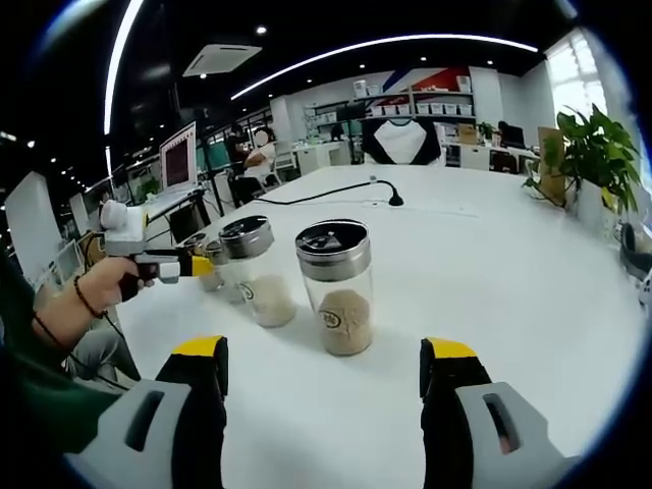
What's the camera depth reading for the computer monitor located at x=175, y=158, in centimeters? No need to be exact. -> 65 cm
The surface at x=157, y=228 — depth, in centimeters? No need to be exact. -> 154 cm
Based on this photo, what's the distance between the computer monitor located at x=175, y=158 and the surface at x=294, y=279, in centimeters? No need to be exact. -> 75 cm
How much larger is the depth of the surface at x=475, y=147 than that of the surface at x=292, y=366, in centimeters? No need to be exact. -> 170 cm
Is the surface at x=316, y=234 more remote from the camera than the surface at x=378, y=350? Yes or no? -> no
Could you figure out which of the surface at x=283, y=116 and the surface at x=294, y=279 is farther away? -> the surface at x=283, y=116
Using depth, how far is the surface at x=316, y=234 from the surface at x=157, y=228, in centimeters? No need to be exact. -> 206 cm
